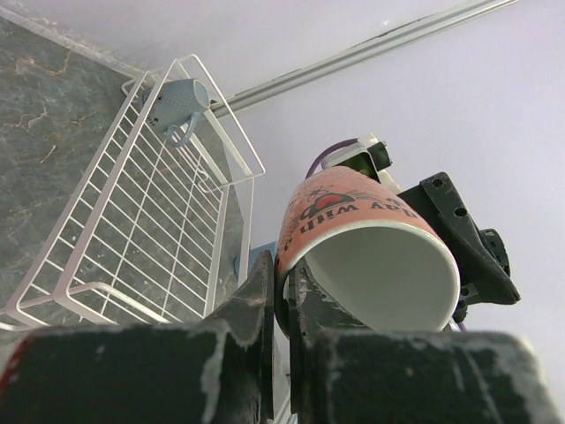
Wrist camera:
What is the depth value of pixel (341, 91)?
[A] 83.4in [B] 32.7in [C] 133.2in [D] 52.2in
B

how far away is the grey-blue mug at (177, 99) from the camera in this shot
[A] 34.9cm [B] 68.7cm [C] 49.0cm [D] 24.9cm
C

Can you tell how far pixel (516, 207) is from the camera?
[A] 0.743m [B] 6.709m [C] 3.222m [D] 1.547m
A

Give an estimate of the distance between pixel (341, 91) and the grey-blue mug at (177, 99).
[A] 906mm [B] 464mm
B

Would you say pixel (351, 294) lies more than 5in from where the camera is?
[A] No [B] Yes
B

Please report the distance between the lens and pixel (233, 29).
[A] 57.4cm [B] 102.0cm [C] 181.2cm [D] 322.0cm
A

